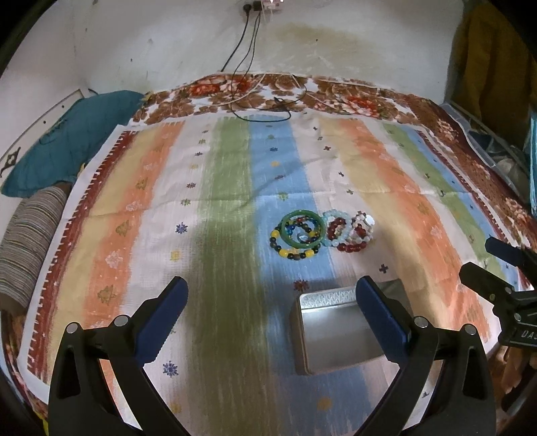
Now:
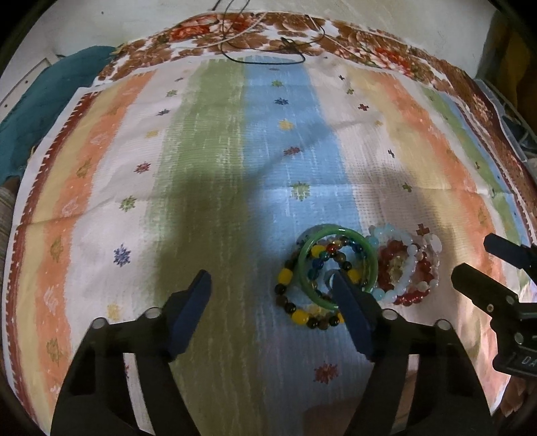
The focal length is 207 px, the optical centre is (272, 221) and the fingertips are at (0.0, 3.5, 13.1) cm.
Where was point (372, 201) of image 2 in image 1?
[324, 200]
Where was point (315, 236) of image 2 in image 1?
[290, 215]
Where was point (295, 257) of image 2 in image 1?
[280, 225]
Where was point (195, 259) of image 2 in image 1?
[227, 228]
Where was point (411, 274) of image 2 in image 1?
[350, 234]
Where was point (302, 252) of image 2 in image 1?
[283, 222]
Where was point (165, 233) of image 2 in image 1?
[209, 217]
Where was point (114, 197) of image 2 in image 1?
[175, 199]
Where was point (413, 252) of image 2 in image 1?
[350, 222]
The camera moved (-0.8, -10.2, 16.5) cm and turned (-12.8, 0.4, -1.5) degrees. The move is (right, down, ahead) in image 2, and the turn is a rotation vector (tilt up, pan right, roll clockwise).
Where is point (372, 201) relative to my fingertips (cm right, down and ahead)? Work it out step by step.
Match in image 1: (324, 200)
Lens distortion: small
Without the rotation = (324, 200) rotated by (12.8, -0.4, 1.5) degrees = (326, 153)
Parallax in y = 153 - 201 = -48 px
Pixels from centre = 153 - 221 = -68 px
Depth = (focal length · move down - pixels from centre · move ahead) / parallax = (207 · (-10.2) - (-68) · 16.5) / (-48) = (-2111.4 - (-1122)) / (-48) = -989.4 / (-48) = 20.6 cm
Right of the camera ≈ 10.9 cm
Down from the camera ≈ -2.2 cm
Offset = (right, down, depth) - fingertips = (10.9, -2.2, 20.6) - (0.0, 3.5, 13.1) = (10.9, -5.7, 7.5) cm
Would the fingertips close on that exact spot? no
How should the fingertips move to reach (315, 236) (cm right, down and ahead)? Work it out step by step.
Match in image 1: (290, 215)
Lens distortion: small
Without the rotation = (290, 215) rotated by (12.8, -0.4, 1.5) degrees = (290, 168)
Parallax in y = 168 - 236 = -68 px
Pixels from centre = 168 - 221 = -53 px
Depth = (focal length · move down - pixels from centre · move ahead) / parallax = (207 · (-10.2) - (-53) · 16.5) / (-68) = (-2111.4 - (-874.5)) / (-68) = -1236.9 / (-68) = 18.2 cm
Right of the camera = (x - centre x) · depth / focal length = (315 - 272) · 18.2 / 207 = 3.8 cm
Down from the camera = (y - centre y) · depth / focal length = (236 - 221) · 18.2 / 207 = 1.3 cm
Offset = (right, down, depth) - fingertips = (3.8, 1.3, 18.2) - (0.0, 3.5, 13.1) = (3.8, -2.2, 5.1) cm
Would the fingertips close on that exact spot? no
